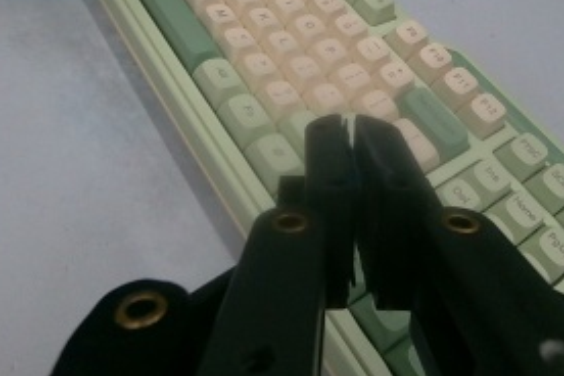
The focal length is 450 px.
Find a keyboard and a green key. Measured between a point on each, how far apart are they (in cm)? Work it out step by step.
Keyboard: at (274, 43), depth ≈ 21.5 cm
Green key: at (419, 105), depth ≈ 20.6 cm
Offset across the image ≈ 7.4 cm
Depth offset = 21.5 − 20.6 = 0.9 cm
Total distance = √(offset across the image² + depth offset²) = √(7.4² + 0.9²) = 7.5 cm
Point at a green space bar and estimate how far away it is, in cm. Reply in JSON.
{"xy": [186, 35], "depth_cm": 20.6}
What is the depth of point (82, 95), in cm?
20.6
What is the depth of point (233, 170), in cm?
17.7
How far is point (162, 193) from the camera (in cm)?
18.6
